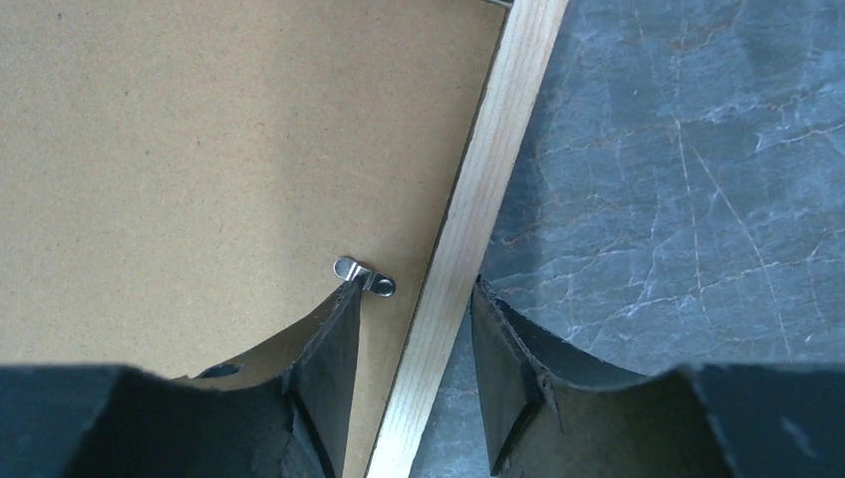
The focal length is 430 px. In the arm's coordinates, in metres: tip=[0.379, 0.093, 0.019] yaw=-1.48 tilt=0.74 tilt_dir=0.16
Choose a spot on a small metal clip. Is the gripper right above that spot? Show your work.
Small metal clip: pixel (350, 269)
Going straight down, the gripper lands at: (416, 284)
Offset right in the image ≈ -0.025 m
Offset up in the image ≈ 0.006 m
Image right, in the arm's axes = (cos(yaw), sin(yaw)) = (cos(-1.48), sin(-1.48)) = (0.091, -0.996)
Image up, in the arm's axes = (-sin(yaw), cos(yaw)) = (0.996, 0.091)
Move = offset right * image right + offset up * image up = -0.025 * (0.091, -0.996) + 0.006 * (0.996, 0.091) = (0.004, 0.025) m
Goal = tip + move = (0.379, 0.093) + (0.004, 0.025) = (0.383, 0.118) m
Length of the move = sqrt(0.004^2 + 0.025^2) = 0.025 m
Lined up (within 0.02 m)? 0.025 >= 0.02, so no
